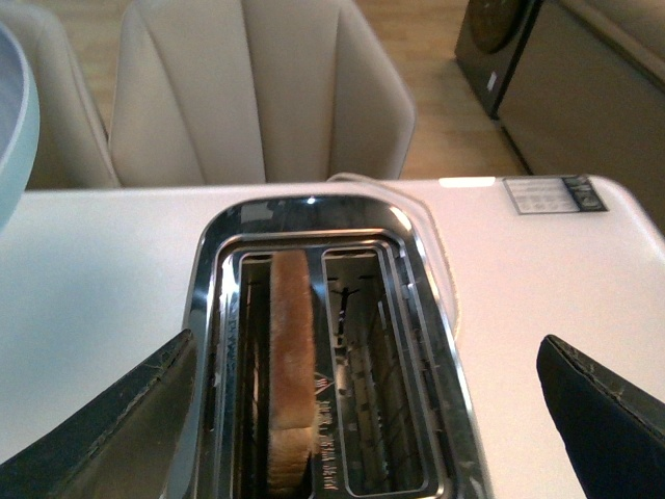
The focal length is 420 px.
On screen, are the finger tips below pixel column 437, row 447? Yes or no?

no

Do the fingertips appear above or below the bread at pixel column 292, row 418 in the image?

above

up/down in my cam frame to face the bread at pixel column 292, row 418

down

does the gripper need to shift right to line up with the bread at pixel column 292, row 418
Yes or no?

no

